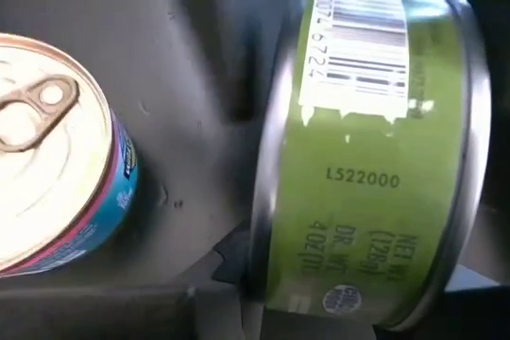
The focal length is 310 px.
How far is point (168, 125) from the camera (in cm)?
15.1
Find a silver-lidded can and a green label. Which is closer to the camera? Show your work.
Silver-lidded can: pixel (59, 169), depth ≈ 9.4 cm
Green label: pixel (371, 154), depth ≈ 5.0 cm
Compare the depths: 5.0 < 9.4
Closer to the camera: green label
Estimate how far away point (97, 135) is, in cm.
10.0
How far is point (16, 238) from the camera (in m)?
0.087
